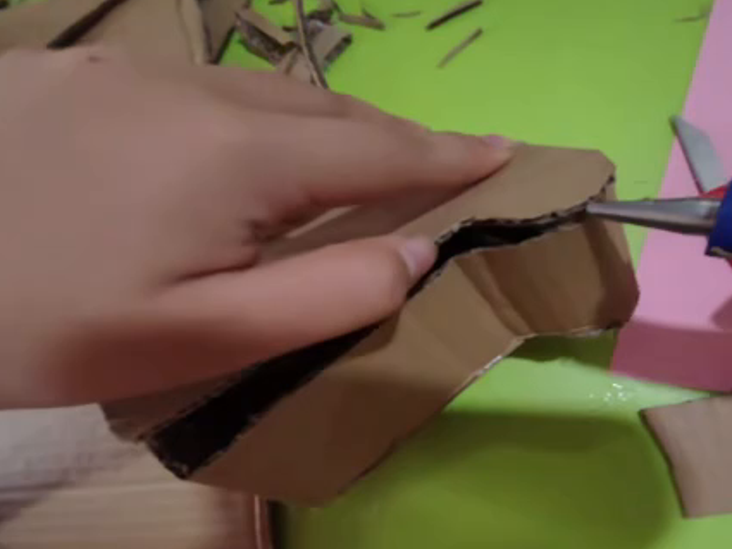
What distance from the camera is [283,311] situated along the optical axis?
9.8 cm

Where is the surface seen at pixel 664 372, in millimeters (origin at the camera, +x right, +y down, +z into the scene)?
(108, 45, 178)

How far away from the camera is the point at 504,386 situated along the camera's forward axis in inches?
7.57

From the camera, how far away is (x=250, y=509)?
0.194 m

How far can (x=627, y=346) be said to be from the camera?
18.5 cm

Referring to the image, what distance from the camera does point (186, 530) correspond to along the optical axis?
19.8cm

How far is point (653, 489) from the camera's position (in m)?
0.162

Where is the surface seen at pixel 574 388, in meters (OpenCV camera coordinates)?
(0.077, 0.054, 0.184)

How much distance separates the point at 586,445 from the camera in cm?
17.4

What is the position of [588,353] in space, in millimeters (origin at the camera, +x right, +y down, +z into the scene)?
(83, 37, 189)

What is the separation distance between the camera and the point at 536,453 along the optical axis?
178mm

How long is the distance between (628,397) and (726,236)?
10.7 cm

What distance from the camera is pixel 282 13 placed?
285 millimetres
